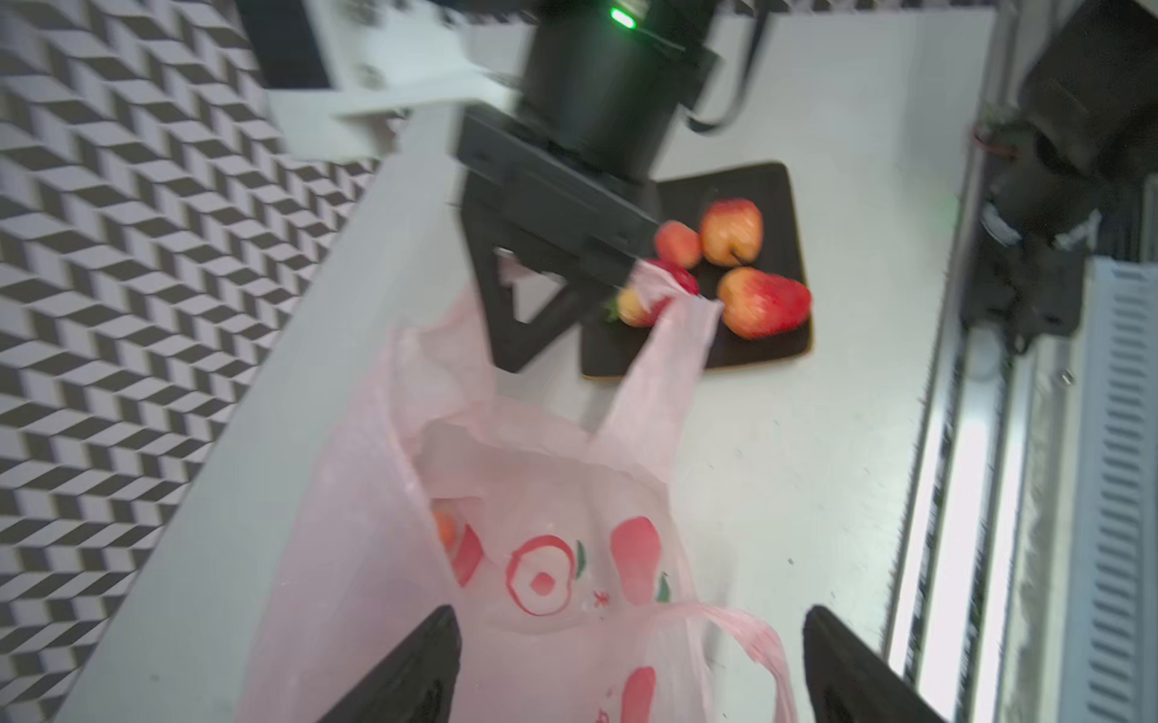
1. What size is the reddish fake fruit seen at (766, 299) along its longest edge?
around 7.4cm
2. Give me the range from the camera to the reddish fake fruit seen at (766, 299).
Approximately 32.2cm.
